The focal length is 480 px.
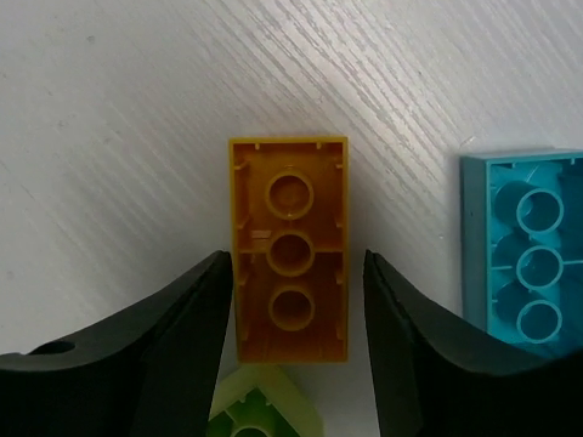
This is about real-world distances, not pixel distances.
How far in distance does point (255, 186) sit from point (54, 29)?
7.9 cm

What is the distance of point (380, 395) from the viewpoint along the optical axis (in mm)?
110

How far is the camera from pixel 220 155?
0.149m

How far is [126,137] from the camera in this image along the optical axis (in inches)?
5.87

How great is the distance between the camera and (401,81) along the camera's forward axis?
14.3 cm

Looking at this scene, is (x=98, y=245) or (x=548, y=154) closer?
(x=548, y=154)

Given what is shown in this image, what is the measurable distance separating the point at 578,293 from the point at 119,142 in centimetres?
14.3

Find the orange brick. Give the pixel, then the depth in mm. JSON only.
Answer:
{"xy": [290, 264], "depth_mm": 133}

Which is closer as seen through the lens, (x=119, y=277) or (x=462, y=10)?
(x=462, y=10)

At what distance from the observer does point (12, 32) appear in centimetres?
14.4

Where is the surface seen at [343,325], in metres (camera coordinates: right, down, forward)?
(0.015, 0.030, 0.134)

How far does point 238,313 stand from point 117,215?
0.173 feet

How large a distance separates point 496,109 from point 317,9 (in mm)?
62

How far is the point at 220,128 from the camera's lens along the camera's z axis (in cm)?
14.7

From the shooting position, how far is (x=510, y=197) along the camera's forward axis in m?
0.129

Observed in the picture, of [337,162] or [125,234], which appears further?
[125,234]

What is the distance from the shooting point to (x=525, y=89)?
14.1 centimetres

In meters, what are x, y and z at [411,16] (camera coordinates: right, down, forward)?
(0.036, -0.060, 0.139)

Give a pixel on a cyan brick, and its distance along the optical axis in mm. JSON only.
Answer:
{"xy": [532, 245], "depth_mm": 129}
